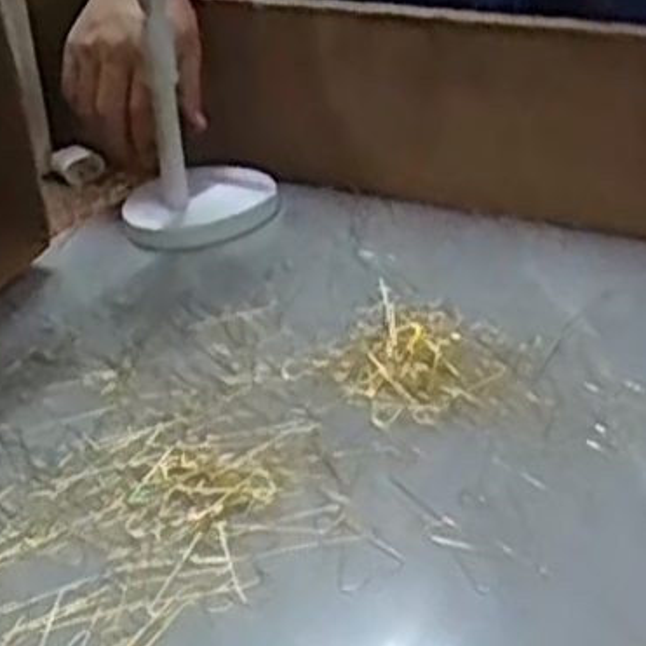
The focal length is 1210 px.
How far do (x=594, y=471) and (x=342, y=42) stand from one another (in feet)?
1.48

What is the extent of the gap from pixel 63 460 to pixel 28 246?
11.60 inches

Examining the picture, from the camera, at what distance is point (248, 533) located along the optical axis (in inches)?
23.25

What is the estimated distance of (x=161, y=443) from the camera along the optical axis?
0.67m

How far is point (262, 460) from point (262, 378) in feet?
0.32

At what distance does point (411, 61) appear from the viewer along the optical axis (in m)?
0.94

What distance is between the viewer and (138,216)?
94.1cm

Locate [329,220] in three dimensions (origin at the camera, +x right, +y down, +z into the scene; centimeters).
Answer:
(0.5, -8.1, 95.5)

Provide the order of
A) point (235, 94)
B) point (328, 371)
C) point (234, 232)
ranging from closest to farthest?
1. point (328, 371)
2. point (234, 232)
3. point (235, 94)

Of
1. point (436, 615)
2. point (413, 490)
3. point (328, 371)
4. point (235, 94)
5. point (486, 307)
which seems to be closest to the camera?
point (436, 615)

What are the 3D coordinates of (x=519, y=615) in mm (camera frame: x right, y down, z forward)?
(84, 125, 513)

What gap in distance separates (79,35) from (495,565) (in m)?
0.59

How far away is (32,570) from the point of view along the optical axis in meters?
0.58

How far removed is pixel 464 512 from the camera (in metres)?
0.59

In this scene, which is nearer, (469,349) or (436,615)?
(436,615)

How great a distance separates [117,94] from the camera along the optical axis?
0.94m

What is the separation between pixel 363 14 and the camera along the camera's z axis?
0.93 meters

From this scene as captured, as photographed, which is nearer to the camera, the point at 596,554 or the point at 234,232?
the point at 596,554

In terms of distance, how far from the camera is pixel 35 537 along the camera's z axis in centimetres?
60.0

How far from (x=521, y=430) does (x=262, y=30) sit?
464mm

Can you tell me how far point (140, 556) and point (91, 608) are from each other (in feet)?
0.14

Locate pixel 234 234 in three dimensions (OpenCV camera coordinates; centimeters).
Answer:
(-6.9, -6.9, 93.8)
